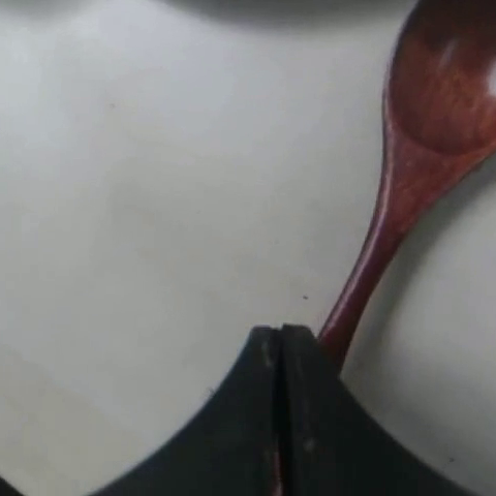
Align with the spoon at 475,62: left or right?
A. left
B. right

B.

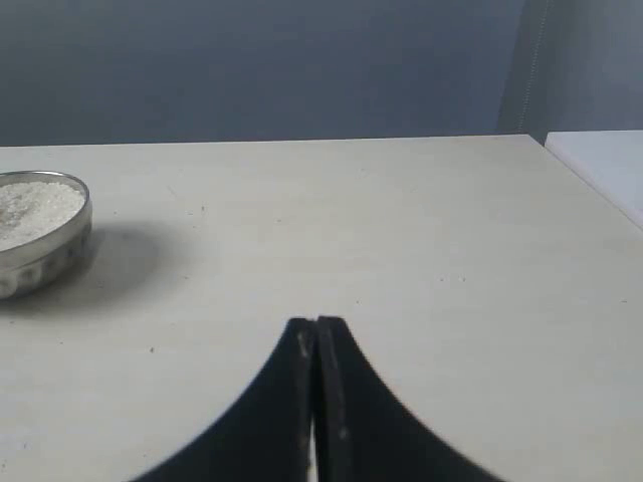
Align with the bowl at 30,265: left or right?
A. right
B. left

B.

